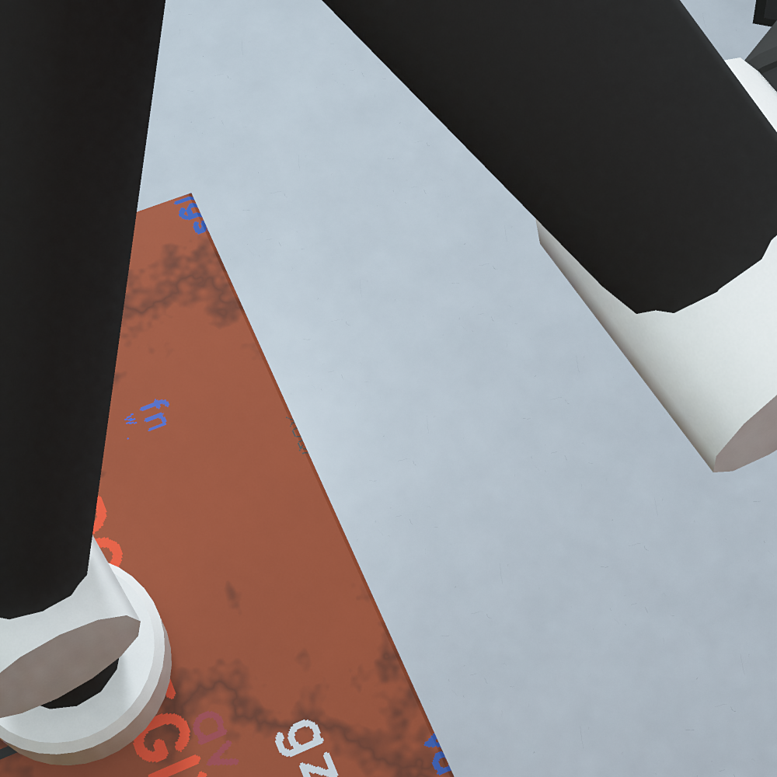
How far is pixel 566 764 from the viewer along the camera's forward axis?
148.2cm

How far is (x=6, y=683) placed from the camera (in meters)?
0.498

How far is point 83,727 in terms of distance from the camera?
0.600 metres

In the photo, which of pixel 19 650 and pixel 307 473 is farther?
pixel 307 473

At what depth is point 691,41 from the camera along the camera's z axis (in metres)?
0.278

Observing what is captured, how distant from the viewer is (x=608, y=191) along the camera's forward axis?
28.2 cm

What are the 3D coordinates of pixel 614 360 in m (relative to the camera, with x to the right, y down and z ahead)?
(0.271, -0.033, 1.683)

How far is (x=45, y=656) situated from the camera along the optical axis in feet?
1.632

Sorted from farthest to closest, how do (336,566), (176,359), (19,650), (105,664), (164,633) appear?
1. (176,359)
2. (336,566)
3. (164,633)
4. (105,664)
5. (19,650)

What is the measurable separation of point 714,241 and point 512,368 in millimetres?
1381

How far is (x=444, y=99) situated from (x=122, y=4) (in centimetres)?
6.3

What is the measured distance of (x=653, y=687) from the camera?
1519 millimetres

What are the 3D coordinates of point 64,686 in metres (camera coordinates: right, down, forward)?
(-0.123, 0.114, 0.536)

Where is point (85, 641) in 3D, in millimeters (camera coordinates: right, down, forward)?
(-109, 91, 507)

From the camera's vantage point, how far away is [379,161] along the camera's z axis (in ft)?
5.886

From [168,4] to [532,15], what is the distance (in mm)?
1731

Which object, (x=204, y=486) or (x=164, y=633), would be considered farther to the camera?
(x=204, y=486)

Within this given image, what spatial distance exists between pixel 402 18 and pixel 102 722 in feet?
1.402

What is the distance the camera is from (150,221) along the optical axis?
2.448ft

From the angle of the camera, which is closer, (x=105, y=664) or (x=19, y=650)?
(x=19, y=650)

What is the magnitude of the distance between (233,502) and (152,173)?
1.165m

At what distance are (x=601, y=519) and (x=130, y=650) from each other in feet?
3.434

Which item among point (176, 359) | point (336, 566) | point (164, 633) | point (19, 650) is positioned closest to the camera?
point (19, 650)
